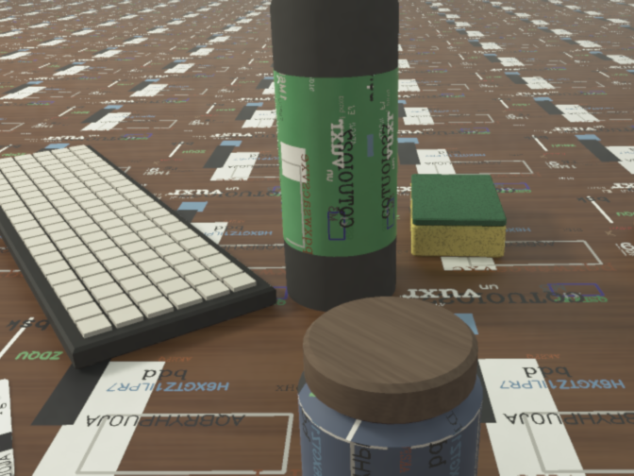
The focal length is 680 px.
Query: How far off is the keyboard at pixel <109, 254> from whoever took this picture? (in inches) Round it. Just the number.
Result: 20
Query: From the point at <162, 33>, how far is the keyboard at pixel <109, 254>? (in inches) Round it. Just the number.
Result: 59
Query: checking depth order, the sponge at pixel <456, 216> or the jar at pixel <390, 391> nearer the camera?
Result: jar
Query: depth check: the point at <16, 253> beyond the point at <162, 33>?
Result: Nope
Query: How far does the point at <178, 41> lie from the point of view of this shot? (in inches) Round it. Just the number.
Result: 67
